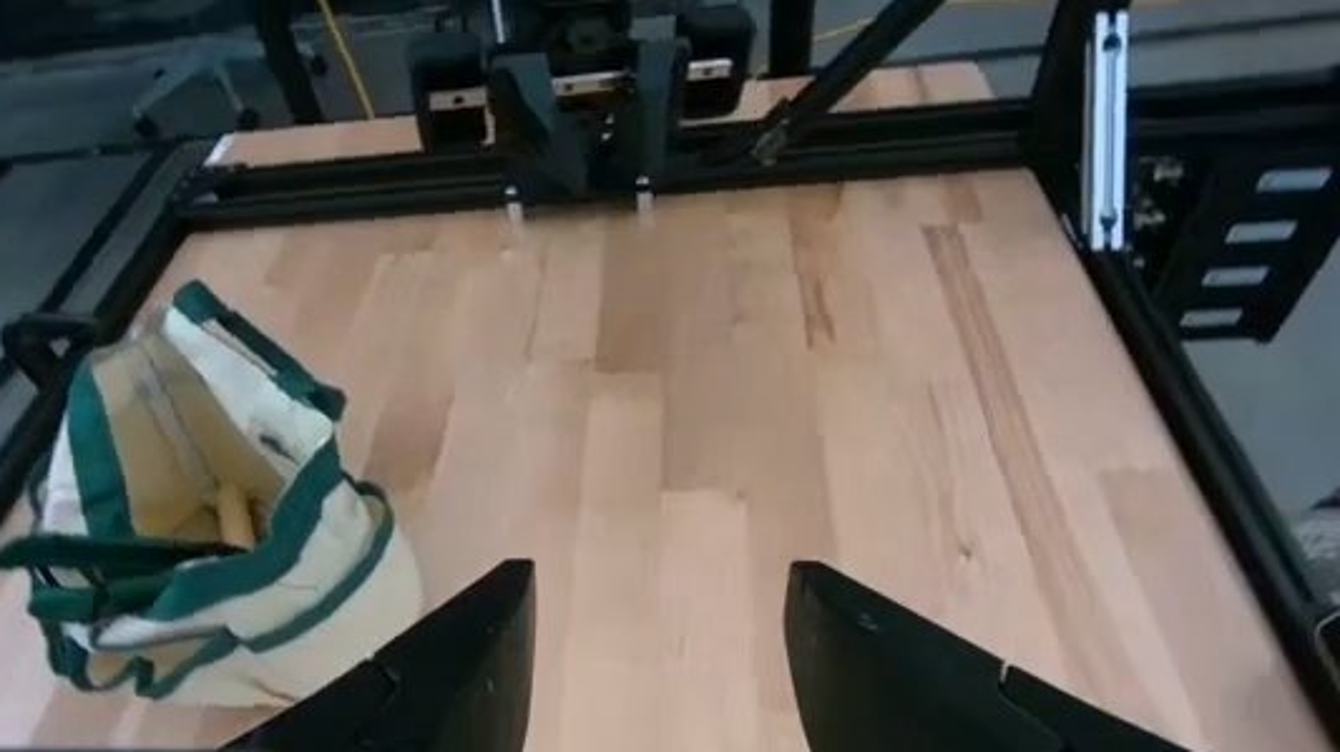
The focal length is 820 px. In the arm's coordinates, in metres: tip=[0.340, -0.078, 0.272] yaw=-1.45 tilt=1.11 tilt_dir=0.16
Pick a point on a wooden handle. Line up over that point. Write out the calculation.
Wooden handle: pixel (232, 496)
Where the gripper would land: below the picture
Offset right in the picture ≈ -0.206 m
Offset up in the picture ≈ 0.203 m
Picture right, in the arm's axes = (cos(yaw), sin(yaw)) = (cos(-1.45), sin(-1.45)) = (0.121, -0.993)
Picture up, in the arm's axes = (-sin(yaw), cos(yaw)) = (0.993, 0.121)
Move = offset right × picture right + offset up × picture up = -0.206 × (0.121, -0.993) + 0.203 × (0.993, 0.121) = (0.177, 0.229) m
Goal = tip + move = (0.340, -0.078) + (0.177, 0.229) = (0.517, 0.151) m
Length of the move = √(0.177² + 0.229²) = 0.289 m
Lined up before the move (within 0.02 m)? 0.289 ≥ 0.02, so no
